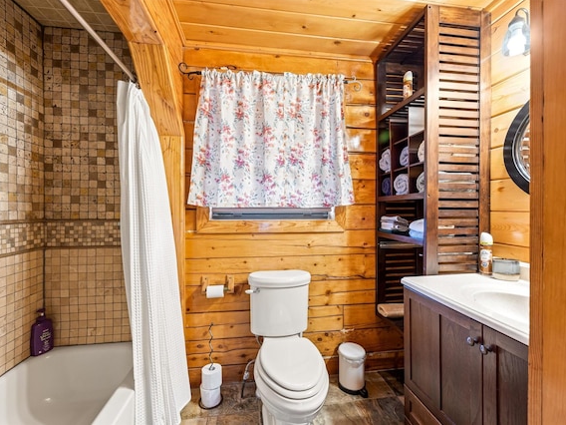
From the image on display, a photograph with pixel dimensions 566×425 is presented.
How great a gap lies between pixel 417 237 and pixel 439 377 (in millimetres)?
714

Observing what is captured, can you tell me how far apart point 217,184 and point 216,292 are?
0.73 metres

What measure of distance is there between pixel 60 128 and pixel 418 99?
2.22 meters

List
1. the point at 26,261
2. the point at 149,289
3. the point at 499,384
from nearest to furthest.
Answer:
the point at 499,384 < the point at 149,289 < the point at 26,261

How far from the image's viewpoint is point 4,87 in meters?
1.37

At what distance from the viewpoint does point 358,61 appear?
1.96m

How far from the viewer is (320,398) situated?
1243mm

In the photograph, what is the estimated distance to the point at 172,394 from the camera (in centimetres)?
130

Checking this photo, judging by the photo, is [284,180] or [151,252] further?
[284,180]

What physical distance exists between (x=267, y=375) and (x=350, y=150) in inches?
61.8

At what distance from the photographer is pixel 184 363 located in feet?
4.95

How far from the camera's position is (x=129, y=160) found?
3.72 feet

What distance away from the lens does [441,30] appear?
146 centimetres

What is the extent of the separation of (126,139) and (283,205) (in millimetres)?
1008

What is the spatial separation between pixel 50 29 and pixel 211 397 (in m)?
2.49

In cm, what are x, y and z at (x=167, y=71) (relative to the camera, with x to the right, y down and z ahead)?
(-62, -76, 140)

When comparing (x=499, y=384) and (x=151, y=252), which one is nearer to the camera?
(x=499, y=384)

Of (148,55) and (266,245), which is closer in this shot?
(148,55)

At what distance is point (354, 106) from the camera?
6.47 feet

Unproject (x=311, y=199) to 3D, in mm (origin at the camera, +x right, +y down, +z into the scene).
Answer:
(204, -96, 1858)

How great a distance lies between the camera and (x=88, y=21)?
1.59 metres

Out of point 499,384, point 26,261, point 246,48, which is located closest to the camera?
point 499,384

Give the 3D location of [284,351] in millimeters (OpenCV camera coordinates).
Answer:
(10, 806, 1508)
